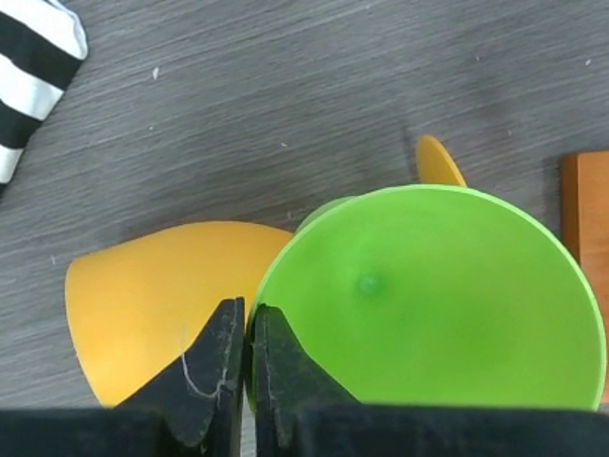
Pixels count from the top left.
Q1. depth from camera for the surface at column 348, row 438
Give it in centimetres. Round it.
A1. approx. 4 centimeters

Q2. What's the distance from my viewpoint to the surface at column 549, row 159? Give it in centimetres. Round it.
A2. approx. 30 centimeters

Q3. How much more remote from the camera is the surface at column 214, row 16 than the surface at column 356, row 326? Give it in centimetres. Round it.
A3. approx. 10 centimeters

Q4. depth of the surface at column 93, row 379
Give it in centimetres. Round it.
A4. approx. 22 centimeters

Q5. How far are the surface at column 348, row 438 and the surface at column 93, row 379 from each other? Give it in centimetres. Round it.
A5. approx. 21 centimeters

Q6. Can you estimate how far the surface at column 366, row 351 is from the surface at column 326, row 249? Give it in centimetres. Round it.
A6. approx. 4 centimeters

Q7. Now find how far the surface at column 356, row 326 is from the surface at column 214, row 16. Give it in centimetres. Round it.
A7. approx. 18 centimeters

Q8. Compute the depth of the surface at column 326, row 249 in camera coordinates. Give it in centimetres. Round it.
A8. approx. 20 centimeters

